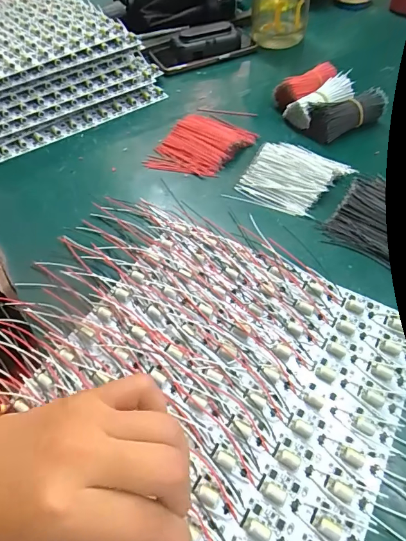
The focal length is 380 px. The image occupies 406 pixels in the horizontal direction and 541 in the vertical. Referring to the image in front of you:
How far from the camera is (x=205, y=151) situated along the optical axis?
441mm

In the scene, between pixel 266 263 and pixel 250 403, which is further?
pixel 266 263

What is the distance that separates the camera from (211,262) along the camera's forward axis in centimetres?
35.0

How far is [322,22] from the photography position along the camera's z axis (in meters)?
0.629

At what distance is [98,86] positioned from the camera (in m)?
0.506

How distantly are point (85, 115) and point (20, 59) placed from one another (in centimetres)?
9.8

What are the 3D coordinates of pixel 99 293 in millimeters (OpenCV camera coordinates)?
(-90, 20, 332)

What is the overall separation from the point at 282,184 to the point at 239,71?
28.3 centimetres

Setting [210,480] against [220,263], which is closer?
[210,480]

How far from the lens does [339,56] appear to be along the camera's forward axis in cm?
57.3

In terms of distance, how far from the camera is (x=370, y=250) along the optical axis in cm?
35.3

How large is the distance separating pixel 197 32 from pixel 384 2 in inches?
13.28

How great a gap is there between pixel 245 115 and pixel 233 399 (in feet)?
1.222

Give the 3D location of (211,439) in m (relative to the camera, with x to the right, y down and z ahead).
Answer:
(0.005, 0.116, 0.260)

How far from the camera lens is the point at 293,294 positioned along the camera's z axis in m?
0.328

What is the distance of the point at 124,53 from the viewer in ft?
1.697

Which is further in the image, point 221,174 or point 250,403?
point 221,174

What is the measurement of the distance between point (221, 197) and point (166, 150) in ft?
0.344

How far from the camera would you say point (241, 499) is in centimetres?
23.9

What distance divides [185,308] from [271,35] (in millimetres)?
506

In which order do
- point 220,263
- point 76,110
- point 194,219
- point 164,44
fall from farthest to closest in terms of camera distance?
1. point 164,44
2. point 76,110
3. point 194,219
4. point 220,263

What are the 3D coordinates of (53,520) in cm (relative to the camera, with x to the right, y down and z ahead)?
(-5.9, 9.9, 15.0)

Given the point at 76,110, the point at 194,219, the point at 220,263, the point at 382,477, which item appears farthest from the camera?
the point at 76,110
